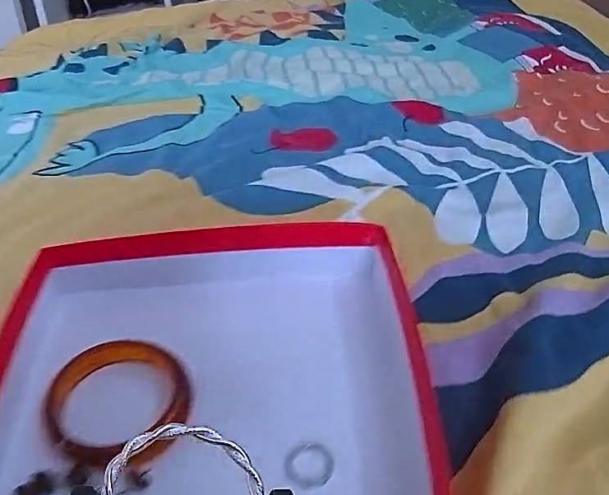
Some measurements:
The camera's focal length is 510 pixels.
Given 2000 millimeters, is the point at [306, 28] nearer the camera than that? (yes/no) Yes
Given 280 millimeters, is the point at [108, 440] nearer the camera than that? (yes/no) Yes
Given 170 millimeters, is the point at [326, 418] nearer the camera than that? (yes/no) No
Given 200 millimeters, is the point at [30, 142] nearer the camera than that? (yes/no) No
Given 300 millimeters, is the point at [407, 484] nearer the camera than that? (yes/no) Yes
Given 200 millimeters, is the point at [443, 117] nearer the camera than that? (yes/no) No
